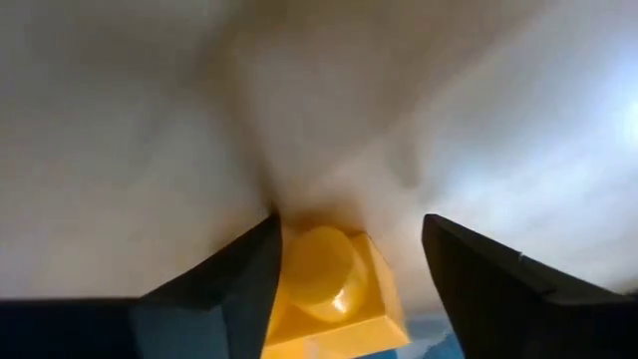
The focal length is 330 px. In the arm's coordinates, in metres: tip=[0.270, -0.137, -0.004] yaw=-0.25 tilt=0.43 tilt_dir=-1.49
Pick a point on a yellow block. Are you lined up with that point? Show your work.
Yellow block: at (329, 284)
Where the gripper would land: (349, 235)
Gap right in the picture ≈ -0.009 m
Gap up in the picture ≈ 0.005 m (measured in the arm's xy plane; from this camera angle, the point appears below the landing spot)
Picture right, in the arm's axes = (cos(yaw), sin(yaw)) = (cos(-0.25), sin(-0.25)) = (0.969, -0.247)
Picture up, in the arm's axes = (-sin(yaw), cos(yaw)) = (0.247, 0.969)
Move = gap right · picture right + gap up · picture up = -0.009 · (0.969, -0.247) + 0.005 · (0.247, 0.969) = (-0.007, 0.007) m
New position = tip + move = (0.270, -0.137) + (-0.007, 0.007) = (0.263, -0.130) m
Length of the move = √((-0.007)² + 0.007²) = 0.010 m
Lined up (within 0.02 m)? 0.010 < 0.02, so yes
